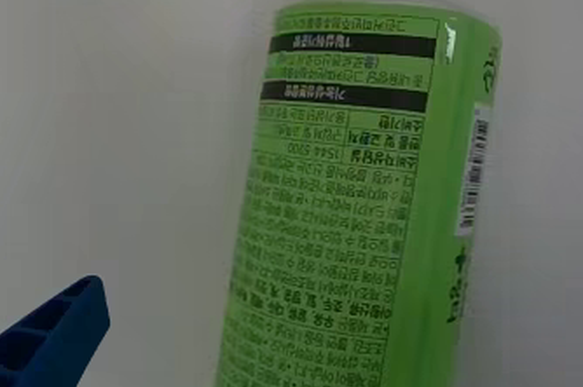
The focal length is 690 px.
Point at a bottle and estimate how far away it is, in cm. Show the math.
Position in the image: (363, 337)
Opposite edges: (225, 310), (456, 346)
Apparent size = sqrt((456 - 225)**2 + (346 - 310)**2) = 234 px
True size ~ 5.9 cm
Distance = focal length * true size / apparent size = 690 * 5.9 / 234 = 17.4 cm
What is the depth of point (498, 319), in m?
0.211
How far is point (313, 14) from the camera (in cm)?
16.8
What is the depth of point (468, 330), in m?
0.210
